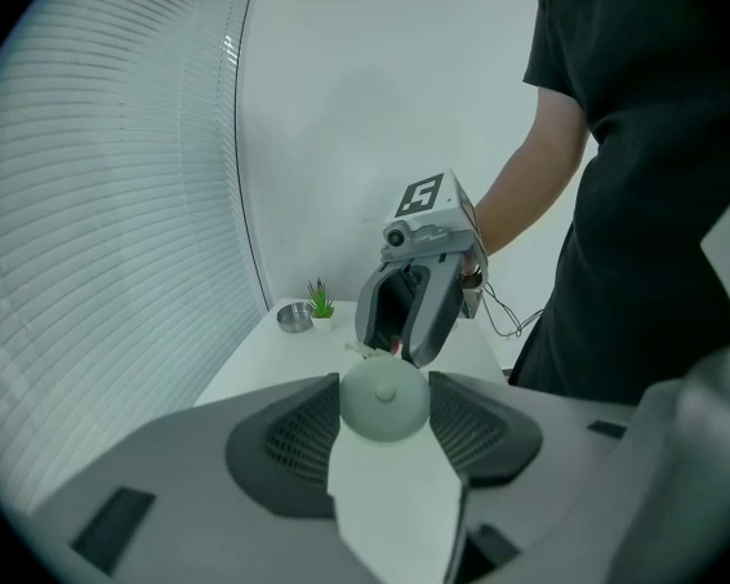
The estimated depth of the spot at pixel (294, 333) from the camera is 47.4 cm.
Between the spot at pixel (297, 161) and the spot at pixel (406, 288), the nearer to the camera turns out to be the spot at pixel (406, 288).
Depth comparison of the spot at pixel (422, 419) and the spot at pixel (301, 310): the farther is the spot at pixel (301, 310).
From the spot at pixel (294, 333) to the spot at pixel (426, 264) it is 40.3 cm.
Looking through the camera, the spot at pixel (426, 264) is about 17.0 cm away.
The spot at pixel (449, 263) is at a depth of 15.4 cm.
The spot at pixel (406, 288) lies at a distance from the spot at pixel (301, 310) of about 40.9 cm.
